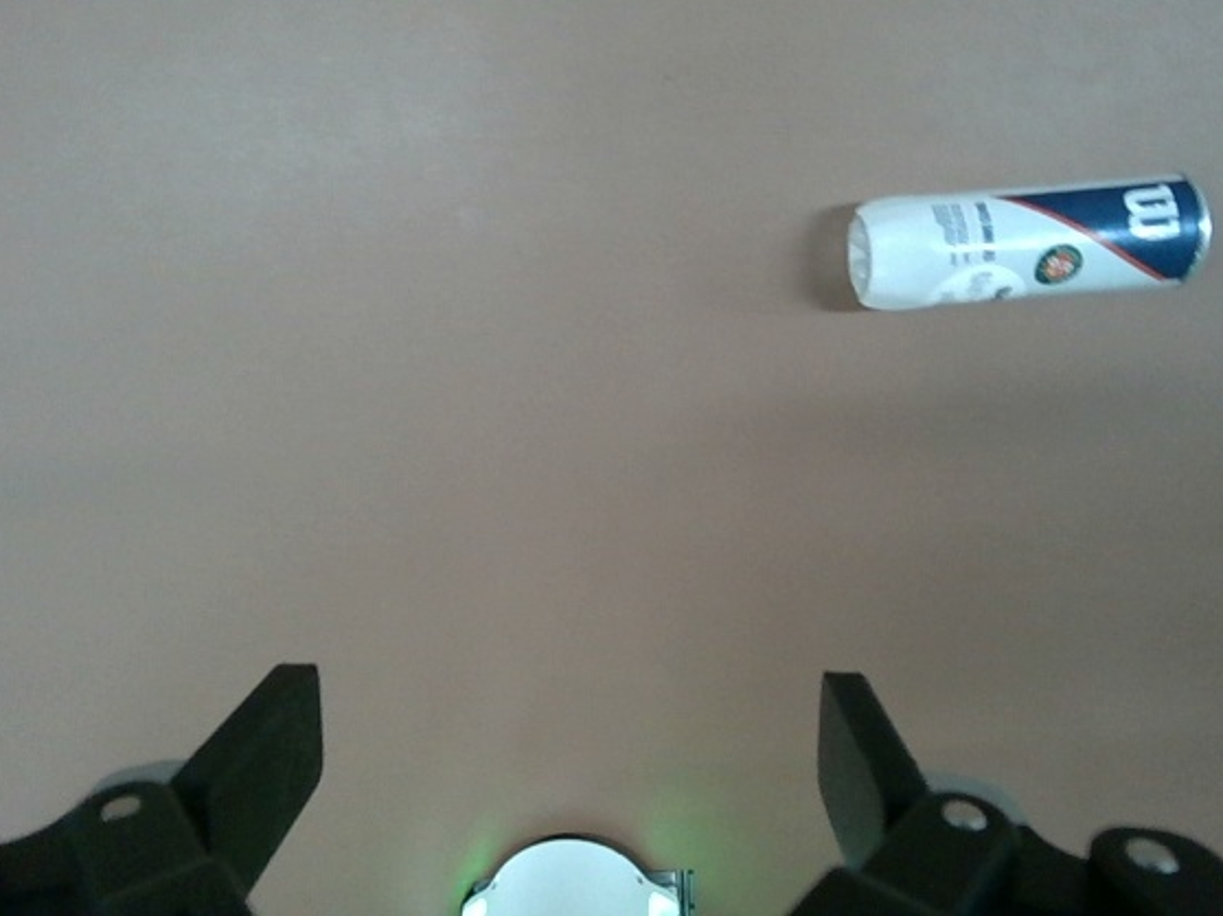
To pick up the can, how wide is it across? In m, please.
0.068

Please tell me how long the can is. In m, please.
0.221

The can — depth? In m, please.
0.532

